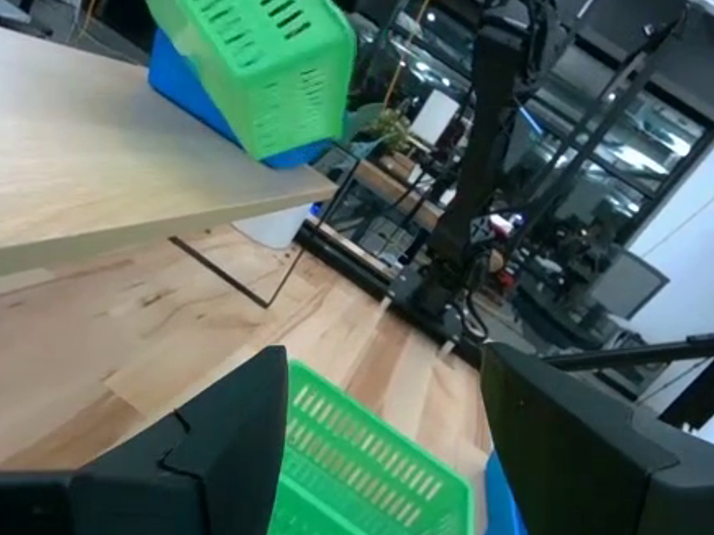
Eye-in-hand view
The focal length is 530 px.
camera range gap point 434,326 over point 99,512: 70.7 cm
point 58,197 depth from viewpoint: 18.4 cm
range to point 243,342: 46.3 cm
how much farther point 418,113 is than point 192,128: 226.1 cm
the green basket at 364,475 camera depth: 38.2 cm
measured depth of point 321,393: 37.4 cm
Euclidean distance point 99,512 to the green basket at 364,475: 37.0 cm
